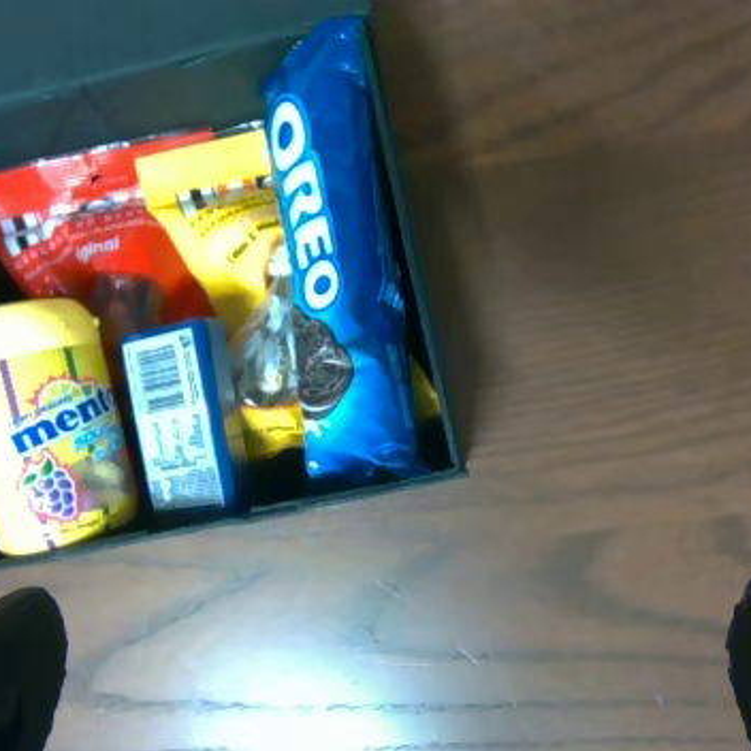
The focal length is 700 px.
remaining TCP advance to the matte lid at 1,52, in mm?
237 millimeters
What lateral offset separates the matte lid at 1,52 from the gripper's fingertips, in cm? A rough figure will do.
left by 16 centimeters
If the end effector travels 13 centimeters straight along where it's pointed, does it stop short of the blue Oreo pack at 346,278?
yes
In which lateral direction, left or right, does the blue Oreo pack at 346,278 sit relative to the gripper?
left
